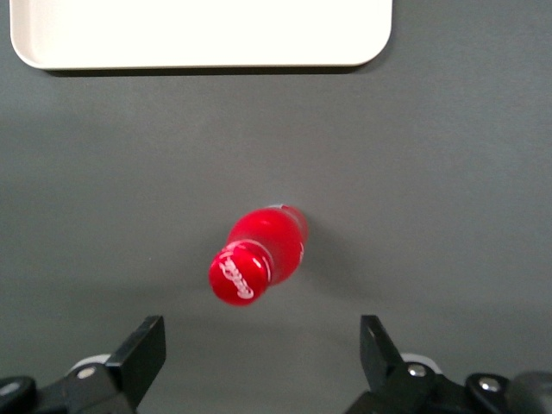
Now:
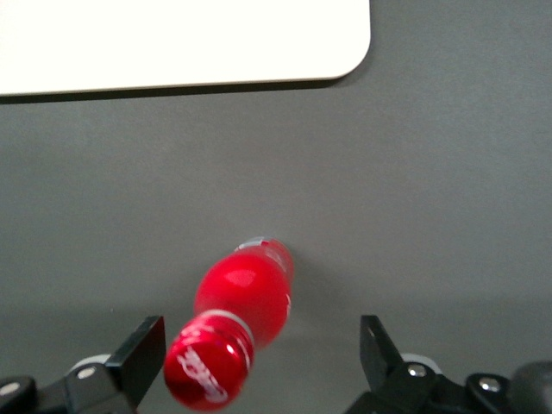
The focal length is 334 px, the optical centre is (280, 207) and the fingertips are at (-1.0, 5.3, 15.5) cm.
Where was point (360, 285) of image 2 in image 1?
[367, 252]
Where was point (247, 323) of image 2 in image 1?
[270, 253]
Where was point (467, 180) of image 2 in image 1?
[472, 164]
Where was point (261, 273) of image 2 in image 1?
[282, 223]
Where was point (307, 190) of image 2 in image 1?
[325, 164]
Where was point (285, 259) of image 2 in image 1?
[301, 221]
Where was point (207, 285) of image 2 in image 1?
[239, 227]
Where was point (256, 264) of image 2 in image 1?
[278, 215]
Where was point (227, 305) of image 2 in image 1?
[256, 238]
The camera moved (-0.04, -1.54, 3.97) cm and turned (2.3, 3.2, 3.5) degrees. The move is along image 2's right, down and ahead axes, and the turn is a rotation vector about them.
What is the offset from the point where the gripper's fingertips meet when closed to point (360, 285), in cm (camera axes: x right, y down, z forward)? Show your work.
In image 1: (367, 252)
Lens distortion: small
Without the rotation = (367, 252) rotated by (-2.3, -3.2, -3.5) degrees = (351, 260)
Disparity in y = 260 - 285 = -25 px
Pixels from centre = 260 - 207 = 53 px
Depth = (focal length * move down - pixels from centre * move ahead) / disparity = (334 * (-1.54) - 53 * 3.97) / (-25) = (-514.36 - 210.41) / (-25) = -724.77 / (-25) = 29.0 cm
Right of the camera = (x - centre x) * depth / focal length = (360 - 280) * 29.0 / 334 = 6.9 cm
Down from the camera = (y - centre y) * depth / focal length = (285 - 207) * 29.0 / 334 = 6.8 cm
Offset = (right, down, depth) - fingertips = (6.9, 6.8, 29.0) - (-1.0, 5.3, 15.5) = (7.9, 1.5, 13.5) cm
Between the fingers? no
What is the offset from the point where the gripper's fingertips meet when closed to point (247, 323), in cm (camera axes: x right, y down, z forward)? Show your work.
In image 1: (270, 253)
Lens distortion: small
Without the rotation = (270, 253) rotated by (-2.3, -3.2, -3.5) degrees = (254, 268)
Disparity in y = 268 - 323 = -55 px
Pixels from centre = 268 - 207 = 61 px
Depth = (focal length * move down - pixels from centre * move ahead) / disparity = (334 * (-1.54) - 61 * 3.97) / (-55) = (-514.36 - 242.17) / (-55) = -756.53 / (-55) = 13.8 cm
Right of the camera = (x - centre x) * depth / focal length = (247 - 280) * 13.8 / 334 = -1.4 cm
Down from the camera = (y - centre y) * depth / focal length = (323 - 207) * 13.8 / 334 = 4.8 cm
Offset = (right, down, depth) - fingertips = (-1.4, 4.8, 13.8) - (-1.0, 5.3, 15.5) = (-0.4, -0.5, -1.7) cm
Between the fingers? yes
